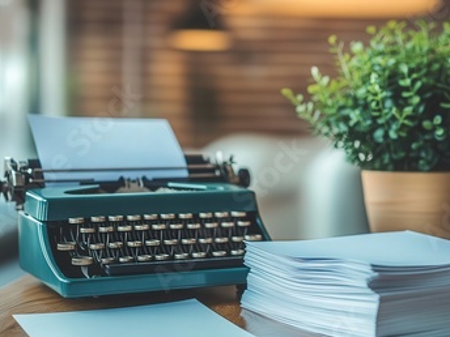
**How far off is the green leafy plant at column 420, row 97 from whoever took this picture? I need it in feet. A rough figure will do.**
5

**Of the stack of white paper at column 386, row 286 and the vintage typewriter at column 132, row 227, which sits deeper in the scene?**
vintage typewriter

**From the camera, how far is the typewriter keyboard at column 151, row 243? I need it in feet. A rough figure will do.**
5

